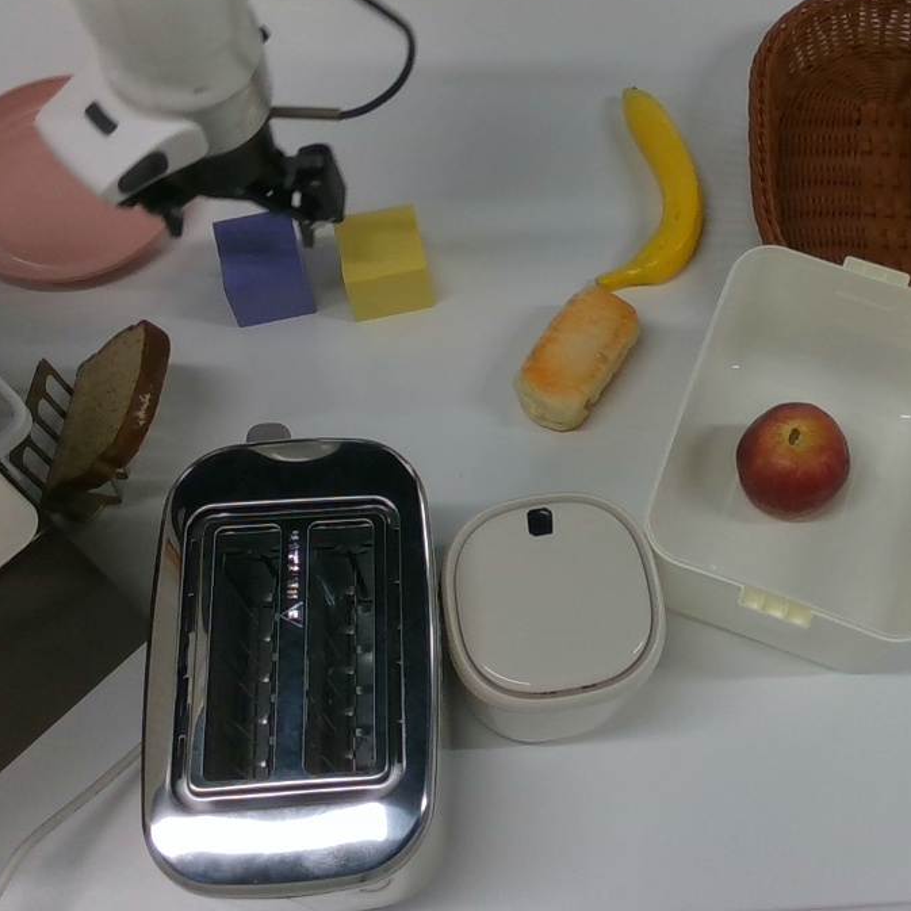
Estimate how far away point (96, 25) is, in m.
0.584
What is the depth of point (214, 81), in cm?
63.6
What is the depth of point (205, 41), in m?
0.599
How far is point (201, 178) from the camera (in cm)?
72.5
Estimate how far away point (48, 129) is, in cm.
66.3
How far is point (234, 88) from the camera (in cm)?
65.0
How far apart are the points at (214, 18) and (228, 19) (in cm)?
1.2
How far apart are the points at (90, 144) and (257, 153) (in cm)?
10.4
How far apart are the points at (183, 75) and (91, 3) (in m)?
0.062
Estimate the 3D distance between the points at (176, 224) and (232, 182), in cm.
12.9
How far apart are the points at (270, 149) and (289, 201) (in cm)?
6.2
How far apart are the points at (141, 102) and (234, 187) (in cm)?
10.6
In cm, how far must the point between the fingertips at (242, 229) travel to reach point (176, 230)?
4.6
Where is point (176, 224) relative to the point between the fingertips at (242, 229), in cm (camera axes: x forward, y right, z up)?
-2.0, -4.1, 0.1
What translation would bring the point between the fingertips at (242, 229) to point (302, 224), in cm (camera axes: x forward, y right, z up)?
-3.4, 5.0, -0.2
